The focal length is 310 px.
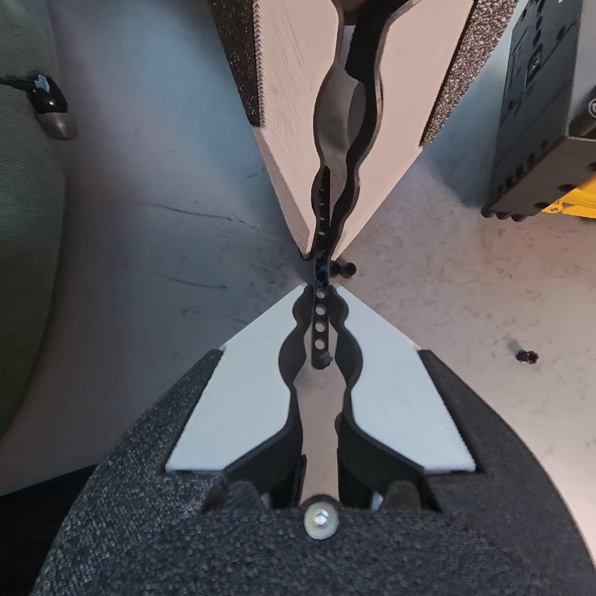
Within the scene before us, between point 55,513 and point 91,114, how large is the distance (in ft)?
0.644

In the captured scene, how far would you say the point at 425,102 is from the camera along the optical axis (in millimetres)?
110

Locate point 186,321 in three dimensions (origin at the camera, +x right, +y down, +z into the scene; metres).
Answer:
(-0.057, 0.014, 0.170)

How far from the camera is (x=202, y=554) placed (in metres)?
0.046

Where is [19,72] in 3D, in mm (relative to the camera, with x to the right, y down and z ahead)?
(-98, -79, 127)

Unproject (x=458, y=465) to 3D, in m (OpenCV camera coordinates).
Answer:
(0.033, 0.035, 0.059)

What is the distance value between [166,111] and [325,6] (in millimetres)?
118

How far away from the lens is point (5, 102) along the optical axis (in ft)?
0.401

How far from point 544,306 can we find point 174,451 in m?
0.198

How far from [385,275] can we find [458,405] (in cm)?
10.6

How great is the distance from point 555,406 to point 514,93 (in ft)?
0.550

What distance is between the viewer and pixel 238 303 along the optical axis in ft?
0.560

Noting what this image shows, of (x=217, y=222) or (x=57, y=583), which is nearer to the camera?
(x=57, y=583)

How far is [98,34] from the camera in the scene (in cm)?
18.6

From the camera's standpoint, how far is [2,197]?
121mm

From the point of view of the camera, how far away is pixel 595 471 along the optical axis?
15.6 cm

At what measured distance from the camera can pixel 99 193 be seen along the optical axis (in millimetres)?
178

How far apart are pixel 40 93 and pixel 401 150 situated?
0.452ft

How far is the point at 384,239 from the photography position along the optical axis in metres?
0.173

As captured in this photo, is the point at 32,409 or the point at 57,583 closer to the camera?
the point at 57,583
